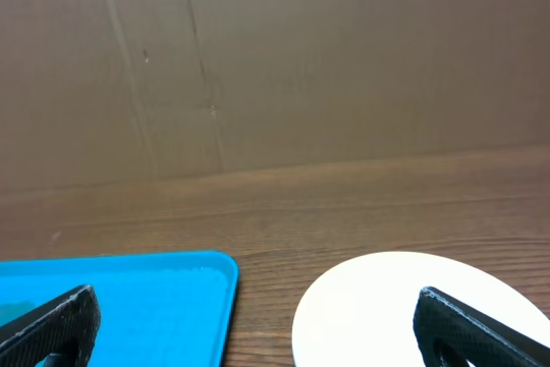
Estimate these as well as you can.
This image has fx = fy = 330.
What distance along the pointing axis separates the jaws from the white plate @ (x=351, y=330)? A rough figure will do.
approximately 13cm
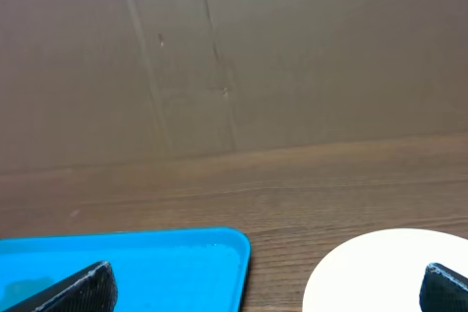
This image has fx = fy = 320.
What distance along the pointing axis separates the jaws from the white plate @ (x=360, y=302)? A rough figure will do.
approximately 13cm
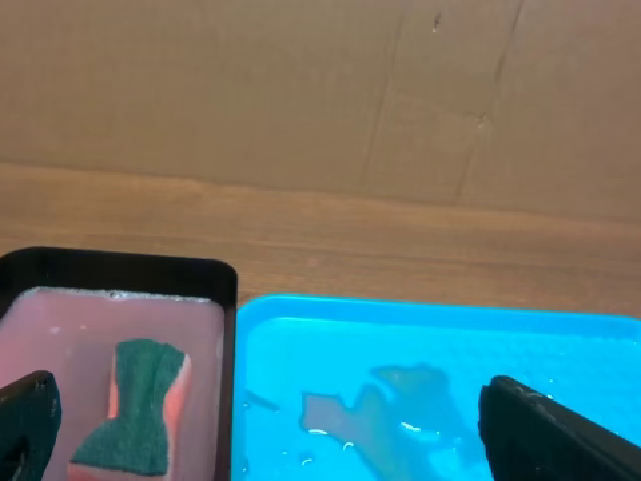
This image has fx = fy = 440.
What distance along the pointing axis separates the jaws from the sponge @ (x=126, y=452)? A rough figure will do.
approximately 8cm
